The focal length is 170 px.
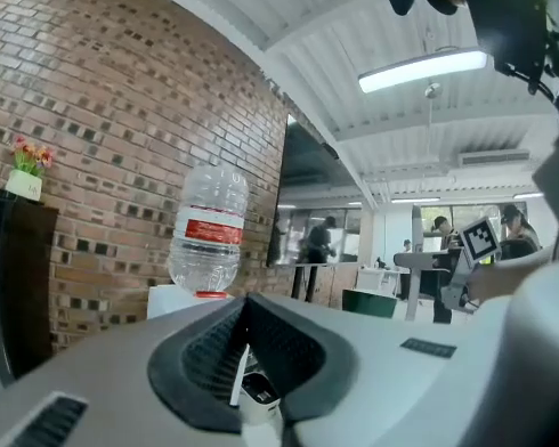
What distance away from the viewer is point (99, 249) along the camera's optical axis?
1.530ft

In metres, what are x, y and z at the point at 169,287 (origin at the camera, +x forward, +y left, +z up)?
(0.569, 0.416, -0.262)

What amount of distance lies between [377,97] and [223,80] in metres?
2.095

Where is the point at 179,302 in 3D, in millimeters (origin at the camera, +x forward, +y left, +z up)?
(477, 312, -265)

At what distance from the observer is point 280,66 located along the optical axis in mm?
1539

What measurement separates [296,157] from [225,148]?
442 mm

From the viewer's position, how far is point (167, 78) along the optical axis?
59.4cm

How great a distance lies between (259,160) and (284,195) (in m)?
0.560

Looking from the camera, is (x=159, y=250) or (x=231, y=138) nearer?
(x=159, y=250)

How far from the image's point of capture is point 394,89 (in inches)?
65.45

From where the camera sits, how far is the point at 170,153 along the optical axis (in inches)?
26.80

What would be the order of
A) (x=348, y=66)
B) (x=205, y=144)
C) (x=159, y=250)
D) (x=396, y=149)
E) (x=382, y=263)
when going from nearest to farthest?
(x=159, y=250)
(x=205, y=144)
(x=348, y=66)
(x=396, y=149)
(x=382, y=263)

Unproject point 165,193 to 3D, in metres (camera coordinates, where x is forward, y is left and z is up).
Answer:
(0.684, 0.525, 0.136)

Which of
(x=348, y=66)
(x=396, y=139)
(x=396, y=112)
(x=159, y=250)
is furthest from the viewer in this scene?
(x=396, y=139)

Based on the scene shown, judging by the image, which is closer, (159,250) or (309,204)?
(159,250)

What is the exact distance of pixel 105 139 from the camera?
1.437 ft

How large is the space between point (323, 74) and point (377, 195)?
456.5 centimetres

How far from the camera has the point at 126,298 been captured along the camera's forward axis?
550 mm

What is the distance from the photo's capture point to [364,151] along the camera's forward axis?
3133 mm

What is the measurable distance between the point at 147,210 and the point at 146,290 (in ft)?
1.222

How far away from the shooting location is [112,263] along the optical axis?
508 mm

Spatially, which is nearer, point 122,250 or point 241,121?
point 122,250

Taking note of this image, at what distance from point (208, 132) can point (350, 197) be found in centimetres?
127.9
